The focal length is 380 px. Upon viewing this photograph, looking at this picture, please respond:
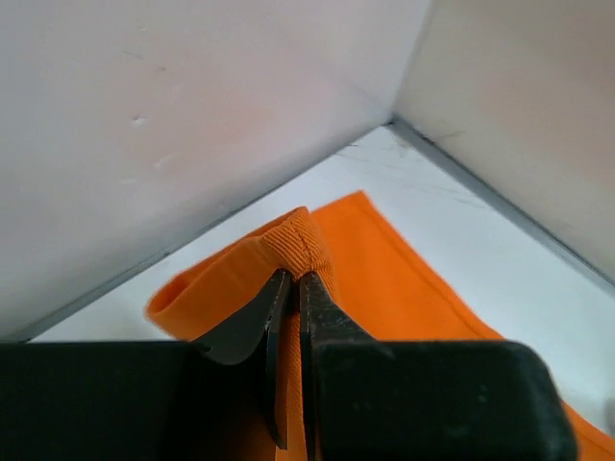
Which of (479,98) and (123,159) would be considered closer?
(123,159)

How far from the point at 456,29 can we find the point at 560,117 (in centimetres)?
19.5

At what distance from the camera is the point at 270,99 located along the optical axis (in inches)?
17.40

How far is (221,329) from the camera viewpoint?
0.086 metres

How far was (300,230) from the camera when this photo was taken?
13.6 cm

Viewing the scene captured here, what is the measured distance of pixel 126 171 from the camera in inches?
14.39

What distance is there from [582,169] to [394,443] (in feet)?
2.096

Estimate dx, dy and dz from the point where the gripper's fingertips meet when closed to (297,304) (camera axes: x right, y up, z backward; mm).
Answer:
(1, -8, 20)

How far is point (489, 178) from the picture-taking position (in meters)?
0.637

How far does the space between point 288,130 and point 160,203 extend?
195mm

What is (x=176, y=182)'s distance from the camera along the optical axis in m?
0.430

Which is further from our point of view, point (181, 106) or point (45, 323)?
point (45, 323)

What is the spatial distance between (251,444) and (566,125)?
60.8 centimetres

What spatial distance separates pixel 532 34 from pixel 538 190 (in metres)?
0.228

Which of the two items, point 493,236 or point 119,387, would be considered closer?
point 119,387

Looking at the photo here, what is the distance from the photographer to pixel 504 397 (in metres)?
0.031

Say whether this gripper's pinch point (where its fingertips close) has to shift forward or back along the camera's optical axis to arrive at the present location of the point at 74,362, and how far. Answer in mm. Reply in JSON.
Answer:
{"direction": "back", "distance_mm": 116}

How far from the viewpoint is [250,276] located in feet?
0.503

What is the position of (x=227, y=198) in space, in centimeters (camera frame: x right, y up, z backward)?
(-11.6, 5.2, -52.5)

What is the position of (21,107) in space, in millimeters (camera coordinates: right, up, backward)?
(-203, 90, -261)

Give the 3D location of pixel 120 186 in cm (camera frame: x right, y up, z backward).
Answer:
(-19.0, 4.9, -37.4)

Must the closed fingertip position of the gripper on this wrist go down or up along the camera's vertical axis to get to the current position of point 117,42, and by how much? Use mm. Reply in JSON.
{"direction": "up", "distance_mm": 160}

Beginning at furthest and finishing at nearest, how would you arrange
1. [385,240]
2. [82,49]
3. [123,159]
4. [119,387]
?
[385,240] > [123,159] > [82,49] > [119,387]

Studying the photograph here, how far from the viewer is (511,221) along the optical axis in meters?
0.606

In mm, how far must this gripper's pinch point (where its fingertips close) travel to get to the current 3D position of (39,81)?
245

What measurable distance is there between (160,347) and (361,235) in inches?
19.64

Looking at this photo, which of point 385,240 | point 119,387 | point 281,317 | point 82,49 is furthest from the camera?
point 385,240
